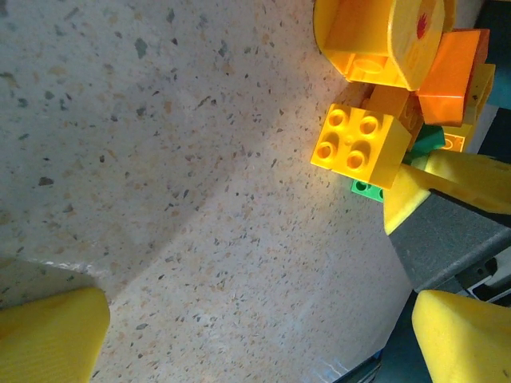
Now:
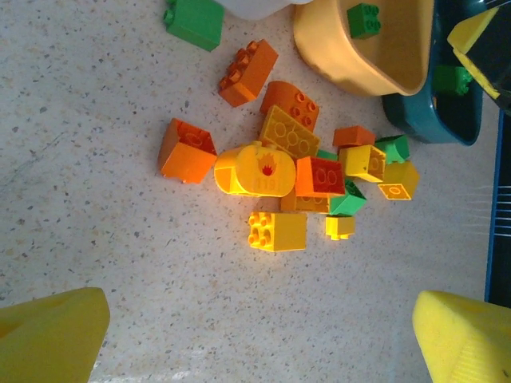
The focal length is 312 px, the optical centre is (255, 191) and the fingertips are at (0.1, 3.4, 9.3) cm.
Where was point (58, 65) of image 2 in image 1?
out of view
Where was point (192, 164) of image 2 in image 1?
out of view
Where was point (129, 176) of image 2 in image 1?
out of view
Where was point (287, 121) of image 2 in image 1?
out of view
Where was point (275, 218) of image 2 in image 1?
[391, 125]
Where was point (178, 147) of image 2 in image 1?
out of view
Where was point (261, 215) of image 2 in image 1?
[359, 112]
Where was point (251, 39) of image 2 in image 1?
out of view
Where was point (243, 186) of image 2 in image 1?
[391, 38]
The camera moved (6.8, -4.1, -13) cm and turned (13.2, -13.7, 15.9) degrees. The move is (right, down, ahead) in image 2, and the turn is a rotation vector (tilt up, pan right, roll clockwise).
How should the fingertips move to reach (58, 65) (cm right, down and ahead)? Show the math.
Match in image 1: out of view, so can't triangulate
Estimated depth ≈ 19.0 cm
Right of the camera ≈ -12.2 cm
Down from the camera ≈ -7.7 cm
Offset = (right, down, depth) − fingertips = (-12.2, -7.7, 19.0) − (0.1, 3.4, 9.3) = (-12.3, -11.1, 9.7) cm
Is that point where the fingertips would close? no
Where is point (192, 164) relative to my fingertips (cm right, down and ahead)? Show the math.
Match in image 1: out of view, so can't triangulate
Estimated depth ≈ 21.9 cm
Right of the camera = (x − centre x) × depth ÷ focal length = (192 − 255) × 21.9 ÷ 312 = -4.4 cm
Down from the camera = (y − centre y) × depth ÷ focal length = (164 − 191) × 21.9 ÷ 312 = -1.9 cm
Offset = (right, down, depth) − fingertips = (-4.4, -1.9, 21.9) − (0.1, 3.4, 9.3) = (-4.5, -5.3, 12.6) cm
Is that point where the fingertips would close? no
